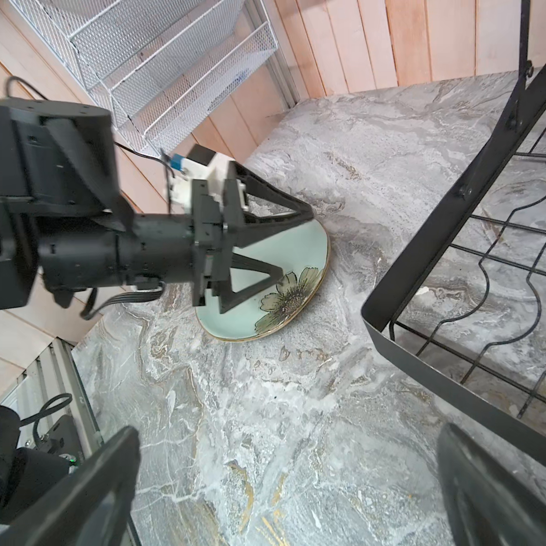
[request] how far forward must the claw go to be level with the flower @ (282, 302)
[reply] 253 millimeters
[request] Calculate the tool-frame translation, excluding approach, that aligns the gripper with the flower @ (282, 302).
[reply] left 2 millimeters, then down 115 millimeters
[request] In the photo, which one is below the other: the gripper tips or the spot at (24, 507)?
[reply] the spot at (24, 507)
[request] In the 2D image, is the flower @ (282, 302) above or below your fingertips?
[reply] above
